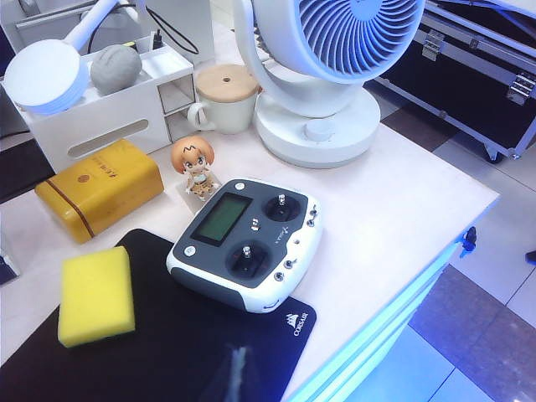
Would the hand remain short of the controller at (248, 243) following a 500mm forward move along its axis?
1: Yes
2: No
2
